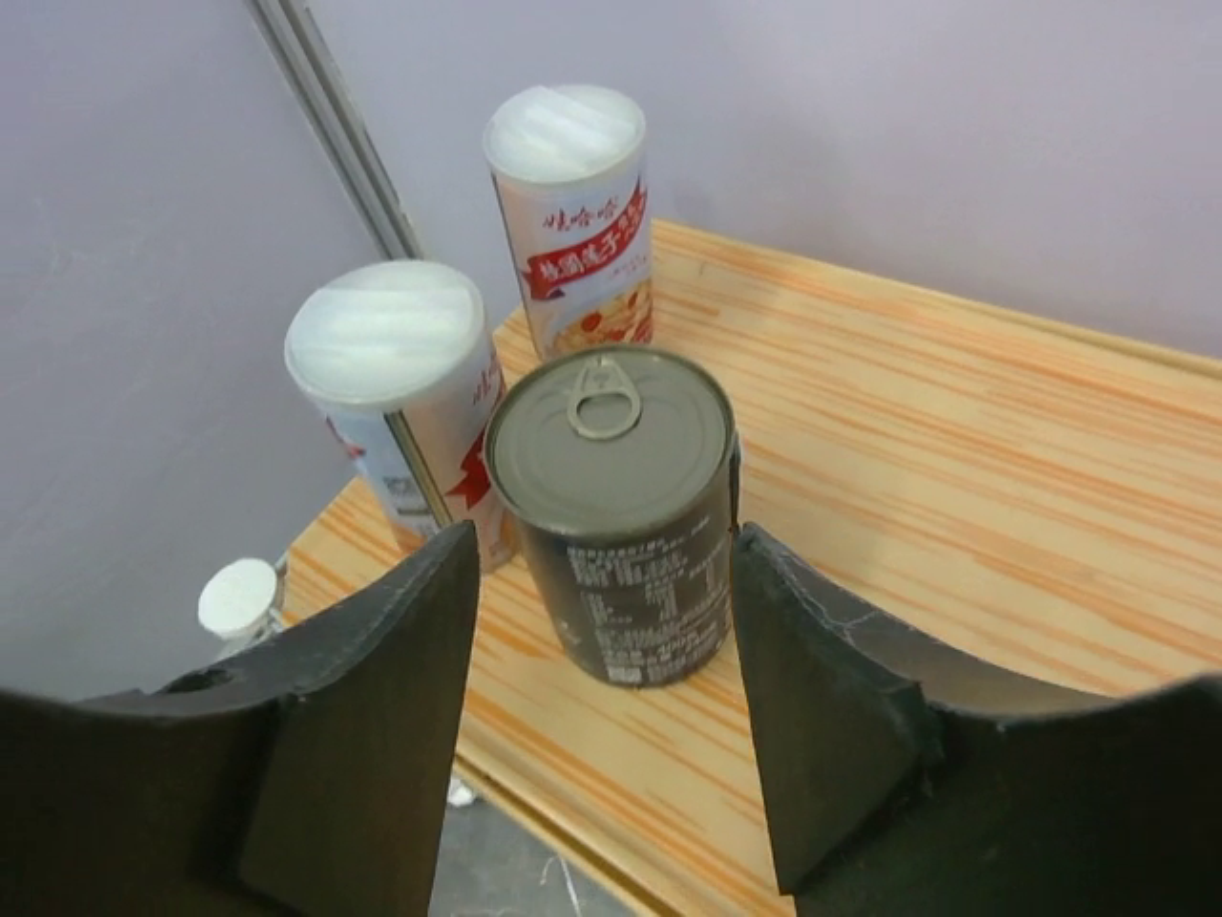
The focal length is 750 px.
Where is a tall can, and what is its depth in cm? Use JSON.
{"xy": [562, 144], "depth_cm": 29.7}
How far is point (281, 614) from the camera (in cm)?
31.8
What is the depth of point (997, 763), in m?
0.050
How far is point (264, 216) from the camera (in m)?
0.651
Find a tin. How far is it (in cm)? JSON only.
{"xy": [613, 444], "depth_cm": 21.8}
